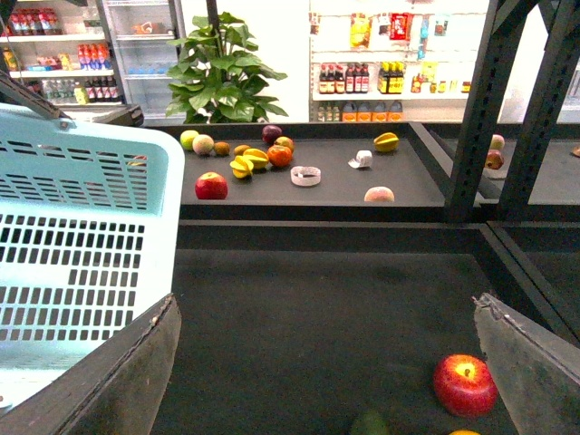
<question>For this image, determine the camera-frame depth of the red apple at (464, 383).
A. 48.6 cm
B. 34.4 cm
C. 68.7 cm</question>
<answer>A</answer>
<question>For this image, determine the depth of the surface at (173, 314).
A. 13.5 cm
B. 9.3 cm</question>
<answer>B</answer>
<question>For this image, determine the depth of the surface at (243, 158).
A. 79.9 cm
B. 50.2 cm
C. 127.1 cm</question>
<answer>C</answer>
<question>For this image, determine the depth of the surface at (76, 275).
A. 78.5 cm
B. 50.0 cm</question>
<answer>B</answer>
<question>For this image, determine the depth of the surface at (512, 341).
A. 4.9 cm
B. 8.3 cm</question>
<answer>B</answer>
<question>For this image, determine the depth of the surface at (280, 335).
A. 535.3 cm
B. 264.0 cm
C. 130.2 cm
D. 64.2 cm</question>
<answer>D</answer>
